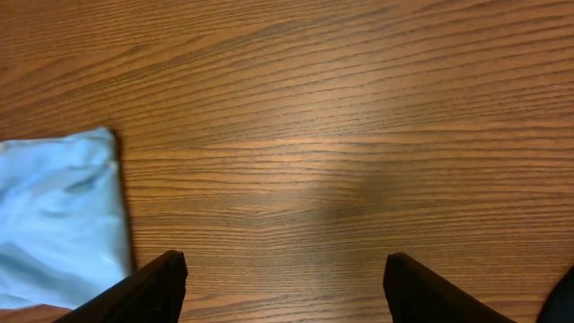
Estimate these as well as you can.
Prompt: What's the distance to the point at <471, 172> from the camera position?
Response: 27.2 centimetres

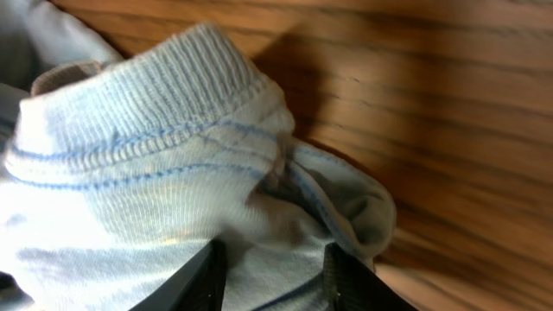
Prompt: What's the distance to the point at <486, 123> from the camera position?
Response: 6.9 centimetres

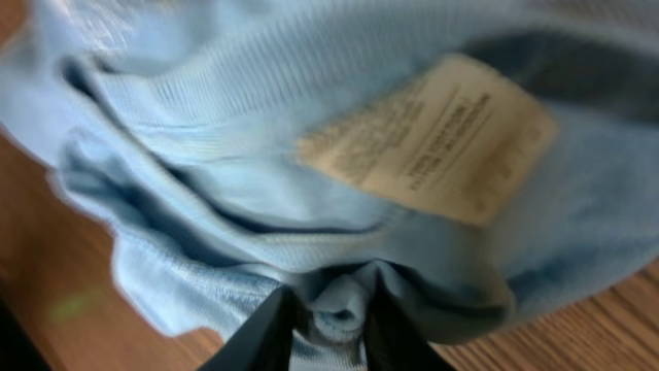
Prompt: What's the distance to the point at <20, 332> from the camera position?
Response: 27.0 centimetres

